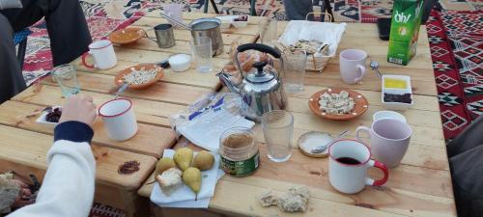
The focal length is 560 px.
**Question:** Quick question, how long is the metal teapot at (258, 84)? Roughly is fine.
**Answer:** 0.2 meters

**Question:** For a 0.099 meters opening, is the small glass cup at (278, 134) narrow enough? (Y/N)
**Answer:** Y

